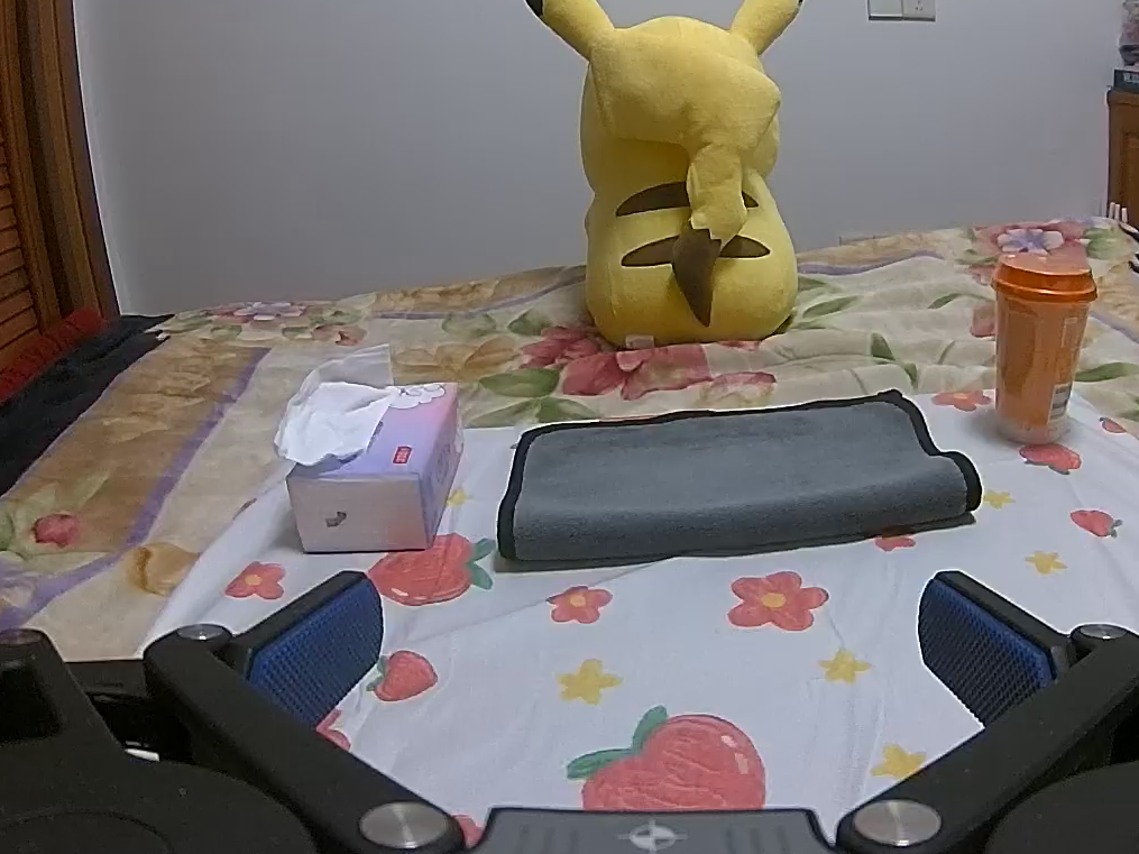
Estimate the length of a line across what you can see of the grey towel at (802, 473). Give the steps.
Actual size ≈ 29.4 cm
Opposite edges: (503, 502), (967, 458)
Size in pixels = √((967 − 503)² + (502 − 458)²) = 466 px
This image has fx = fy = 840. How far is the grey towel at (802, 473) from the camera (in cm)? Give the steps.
Distance from the camera = focal length × actual size / size in pixels = 840 × 29.4 / 466 = 53.0 cm
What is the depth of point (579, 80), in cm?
171.6
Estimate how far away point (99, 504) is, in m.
0.555
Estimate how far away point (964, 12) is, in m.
1.730
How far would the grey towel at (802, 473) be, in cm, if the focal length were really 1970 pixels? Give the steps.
Distance from the camera = focal length × actual size / size in pixels = 1970 × 29.4 / 466 = 124.3 cm
